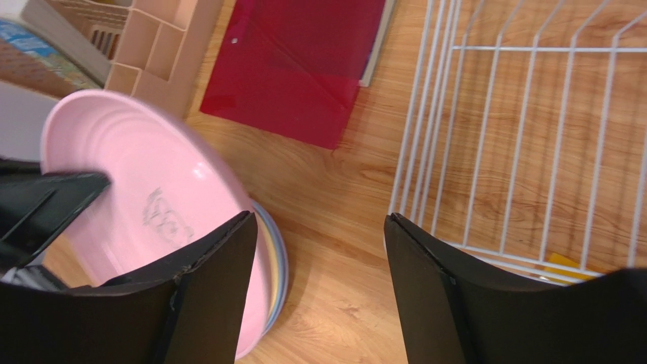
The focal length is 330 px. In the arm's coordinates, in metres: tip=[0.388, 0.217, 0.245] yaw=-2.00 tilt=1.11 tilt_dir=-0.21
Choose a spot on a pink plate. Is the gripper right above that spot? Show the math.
Pink plate: at (176, 193)
Spot straight below the gripper: (403, 230)
Gap right in the picture ≈ -0.112 m
Gap up in the picture ≈ 0.020 m
Picture right, in the arm's axes = (cos(yaw), sin(yaw)) = (cos(-2.00), sin(-2.00)) = (-0.416, -0.909)
Picture up, in the arm's axes = (-sin(yaw), cos(yaw)) = (0.909, -0.416)
Move = gap right × picture right + gap up × picture up = -0.112 × (-0.416, -0.909) + 0.020 × (0.909, -0.416) = (0.065, 0.093) m
Goal = tip + move = (0.388, 0.217) + (0.065, 0.093) = (0.453, 0.310) m
Length of the move = √(0.065² + 0.093²) = 0.113 m
Lined up (within 0.02 m)? 0.113 ≥ 0.02, so no
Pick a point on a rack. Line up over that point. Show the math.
Rack: at (522, 170)
Spot straight below the gripper: (403, 230)
Gap right in the picture ≈ 0.117 m
Gap up in the picture ≈ 0.056 m
Picture right, in the arm's axes = (cos(yaw), sin(yaw)) = (cos(-2.00), sin(-2.00)) = (-0.416, -0.909)
Picture up, in the arm's axes = (-sin(yaw), cos(yaw)) = (0.909, -0.416)
Move = gap right × picture right + gap up × picture up = 0.117 × (-0.416, -0.909) + 0.056 × (0.909, -0.416) = (0.002, -0.130) m
Goal = tip + move = (0.388, 0.217) + (0.002, -0.130) = (0.390, 0.087) m
Length of the move = √(0.002² + (-0.130)²) = 0.130 m
Lined up already (within 0.02 m)? 0.130 ≥ 0.02, so no
